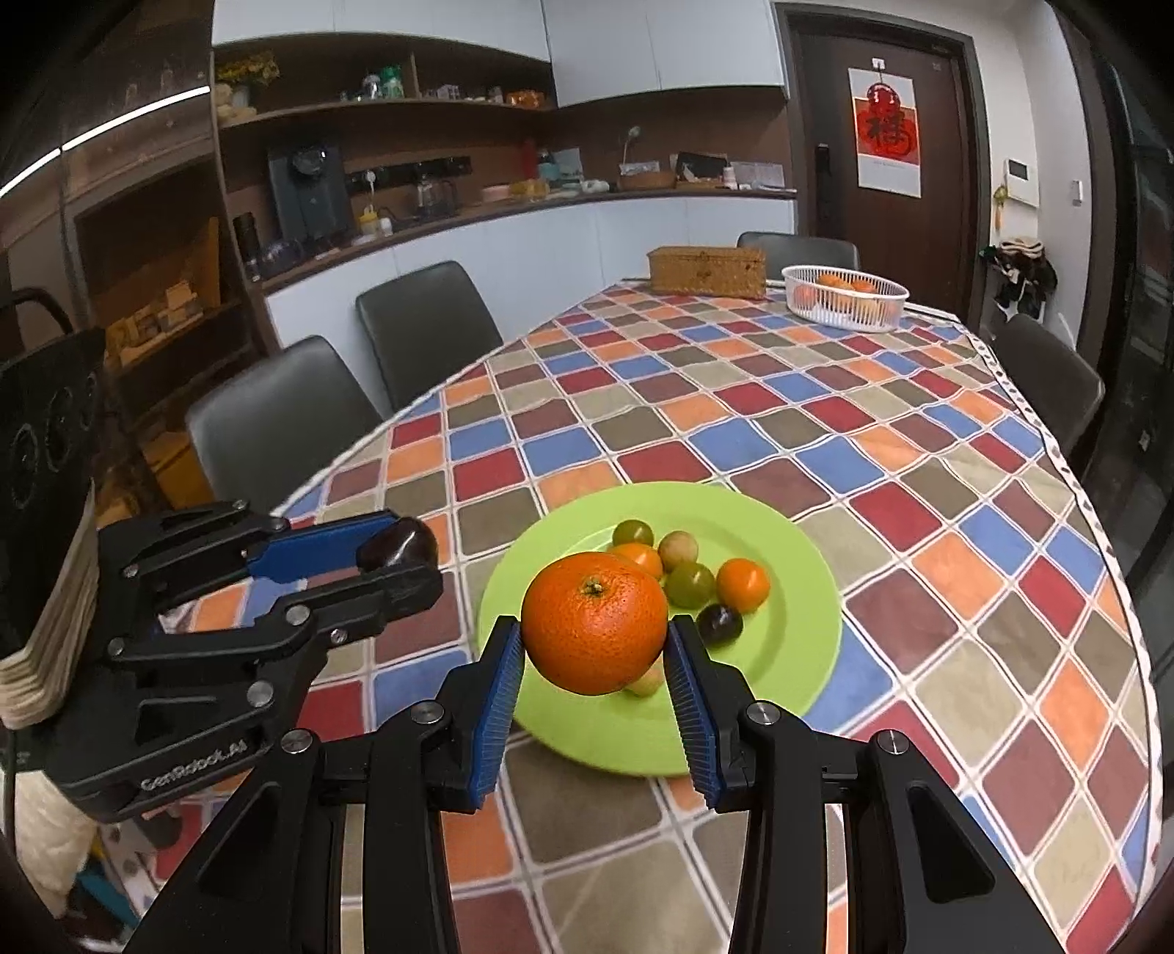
If this photo were printed on thin paper and viewed from the back against a light, which side would the white basket at (817, 303) be on, left or right?
Left.

Would the white basket at (817, 303) be in the half of this photo touching the neighbouring image if the neighbour went on the left?
No.

